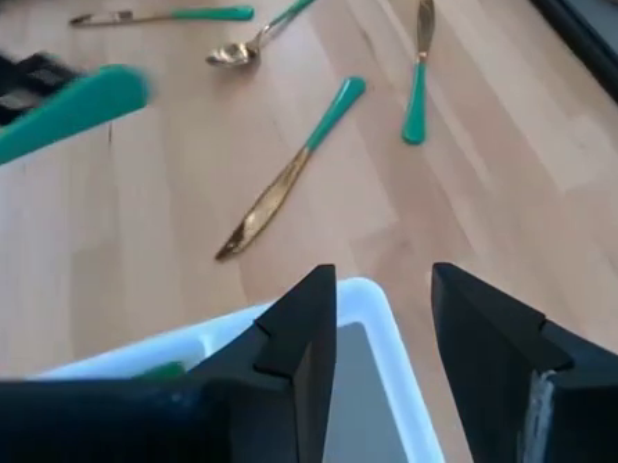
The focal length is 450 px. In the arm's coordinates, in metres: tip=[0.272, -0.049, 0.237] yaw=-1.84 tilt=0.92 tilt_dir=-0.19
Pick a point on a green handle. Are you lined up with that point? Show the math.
Green handle: pixel (351, 89)
Spot straight below the gripper: (390, 421)
Offset right in the picture ≈ -0.023 m
Offset up in the picture ≈ 0.305 m
Picture right, in the arm's axes = (cos(yaw), sin(yaw)) = (cos(-1.84), sin(-1.84)) = (-0.266, -0.964)
Picture up, in the arm's axes = (-sin(yaw), cos(yaw)) = (0.964, -0.266)
Move = offset right × picture right + offset up × picture up = -0.023 × (-0.266, -0.964) + 0.305 × (0.964, -0.266) = (0.300, -0.059) m
Goal = tip + move = (0.272, -0.049) + (0.300, -0.059) = (0.572, -0.108) m
Distance to move = √(0.300² + (-0.059)²) = 0.306 m
Lined up (within 0.02 m)? 0.306 ≥ 0.02, so no
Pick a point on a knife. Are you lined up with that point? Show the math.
Knife: pixel (270, 198)
Spot straight below the gripper: (390, 421)
Offset right in the picture ≈ -0.097 m
Offset up in the picture ≈ 0.183 m
Picture right, in the arm's axes = (cos(yaw), sin(yaw)) = (cos(-1.84), sin(-1.84)) = (-0.266, -0.964)
Picture up, in the arm's axes = (-sin(yaw), cos(yaw)) = (0.964, -0.266)
Move = offset right × picture right + offset up × picture up = -0.097 × (-0.266, -0.964) + 0.183 × (0.964, -0.266) = (0.202, 0.045) m
Goal = tip + move = (0.272, -0.049) + (0.202, 0.045) = (0.474, -0.004) m
Distance to move = √(0.202² + 0.045²) = 0.207 m
Lined up (within 0.02 m)? 0.207 ≥ 0.02, so no
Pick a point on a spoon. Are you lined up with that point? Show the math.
Spoon: pixel (234, 54)
Spot straight below the gripper: (390, 421)
Offset right in the picture ≈ -0.146 m
Offset up in the picture ≈ 0.355 m
Picture right, in the arm's axes = (cos(yaw), sin(yaw)) = (cos(-1.84), sin(-1.84)) = (-0.266, -0.964)
Picture up, in the arm's axes = (-sin(yaw), cos(yaw)) = (0.964, -0.266)
Move = offset right × picture right + offset up × picture up = -0.146 × (-0.266, -0.964) + 0.355 × (0.964, -0.266) = (0.381, 0.046) m
Goal = tip + move = (0.272, -0.049) + (0.381, 0.046) = (0.653, -0.003) m
Distance to move = √(0.381² + 0.046²) = 0.384 m
Lined up (within 0.02 m)? 0.384 ≥ 0.02, so no
